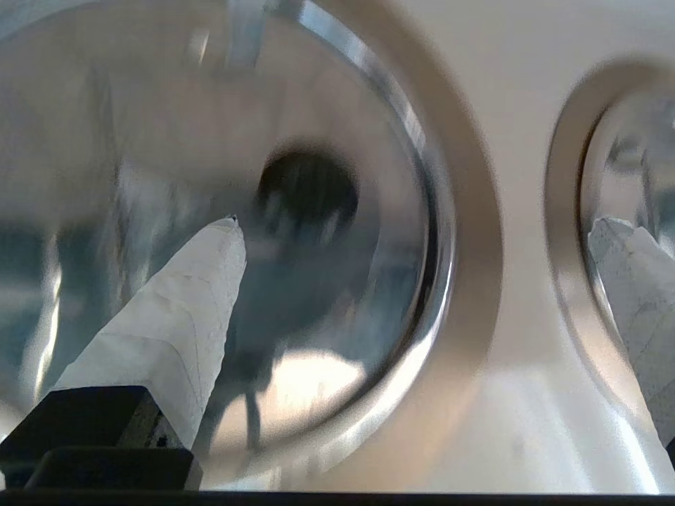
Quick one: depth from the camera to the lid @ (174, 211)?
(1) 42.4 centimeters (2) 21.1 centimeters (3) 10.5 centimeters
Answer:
2
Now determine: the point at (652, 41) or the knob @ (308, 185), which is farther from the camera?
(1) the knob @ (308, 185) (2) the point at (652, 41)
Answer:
2
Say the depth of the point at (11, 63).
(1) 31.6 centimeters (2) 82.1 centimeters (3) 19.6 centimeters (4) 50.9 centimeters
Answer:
3
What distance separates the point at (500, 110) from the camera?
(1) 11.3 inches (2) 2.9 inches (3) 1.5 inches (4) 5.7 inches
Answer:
1
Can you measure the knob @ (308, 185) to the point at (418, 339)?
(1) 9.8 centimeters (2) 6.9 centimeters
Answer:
1
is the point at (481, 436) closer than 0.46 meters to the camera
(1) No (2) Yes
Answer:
2
